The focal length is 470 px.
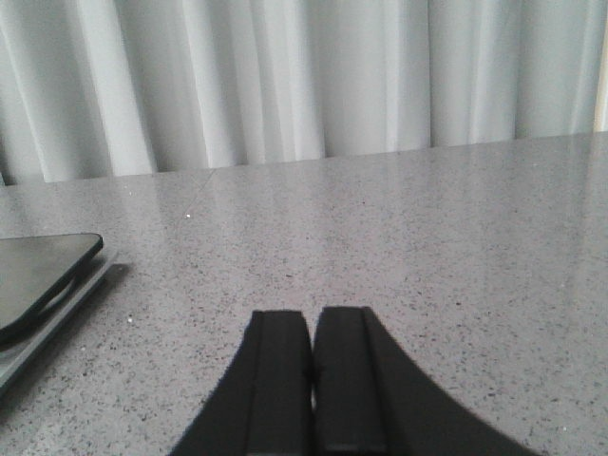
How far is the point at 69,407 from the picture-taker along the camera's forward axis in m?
0.25

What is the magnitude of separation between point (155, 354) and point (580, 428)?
227 millimetres

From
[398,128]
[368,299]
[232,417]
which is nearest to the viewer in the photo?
[232,417]

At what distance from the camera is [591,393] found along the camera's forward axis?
0.23 meters

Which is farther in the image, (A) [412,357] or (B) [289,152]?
(B) [289,152]

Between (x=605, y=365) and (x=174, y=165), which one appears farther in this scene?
(x=174, y=165)

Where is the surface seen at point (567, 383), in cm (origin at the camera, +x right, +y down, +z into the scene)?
(13.3, 8.3, 23.5)

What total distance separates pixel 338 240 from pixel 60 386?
0.24 meters

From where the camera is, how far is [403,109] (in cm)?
68.8

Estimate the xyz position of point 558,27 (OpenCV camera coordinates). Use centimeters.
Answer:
(35.7, -26.4, 65.5)

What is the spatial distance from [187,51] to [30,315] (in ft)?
1.62

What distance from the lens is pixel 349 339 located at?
96 millimetres

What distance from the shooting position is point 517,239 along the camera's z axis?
1.275ft

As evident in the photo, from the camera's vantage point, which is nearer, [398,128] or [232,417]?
[232,417]

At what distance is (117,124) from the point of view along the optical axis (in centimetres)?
69.8

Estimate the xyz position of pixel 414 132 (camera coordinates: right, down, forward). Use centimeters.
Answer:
(17.0, -12.7, 70.3)

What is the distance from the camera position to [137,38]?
671 mm

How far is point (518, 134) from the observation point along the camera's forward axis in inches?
28.24

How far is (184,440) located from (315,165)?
2.035 feet

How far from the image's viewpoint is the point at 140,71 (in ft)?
2.25

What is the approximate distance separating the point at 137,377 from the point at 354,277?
165 mm

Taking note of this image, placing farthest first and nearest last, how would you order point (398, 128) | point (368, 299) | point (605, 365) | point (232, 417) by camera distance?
point (398, 128), point (368, 299), point (605, 365), point (232, 417)

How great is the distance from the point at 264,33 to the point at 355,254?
0.41 meters
